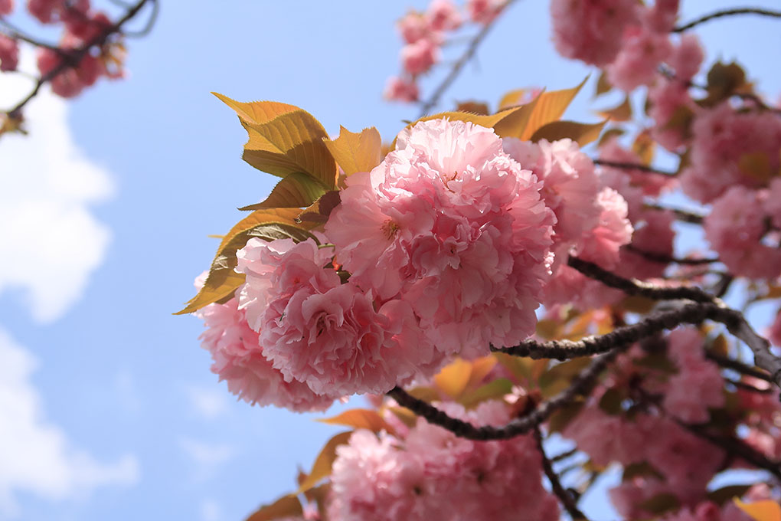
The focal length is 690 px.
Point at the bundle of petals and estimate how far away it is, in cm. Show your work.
Location: (417, 266)
Edges: (214, 368), (595, 178)
Size in the image = sqrt((595 - 214)**2 + (368 - 178)**2) = 426 px
True size ~ 13.4 cm
Distance from the camera = focal length * true size / size in the image = 690 * 13.4 / 426 = 21.7 cm
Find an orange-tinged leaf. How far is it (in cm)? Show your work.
Location: (228, 250)
Edges: (181, 313), (285, 208)
Size in the image = sqrt((285 - 181)**2 + (313 - 208)**2) = 148 px
True size ~ 5.2 cm
Distance from the camera = focal length * true size / size in the image = 690 * 5.2 / 148 = 24.2 cm
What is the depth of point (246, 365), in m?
0.261
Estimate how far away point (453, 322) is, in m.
0.218
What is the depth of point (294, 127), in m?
0.230
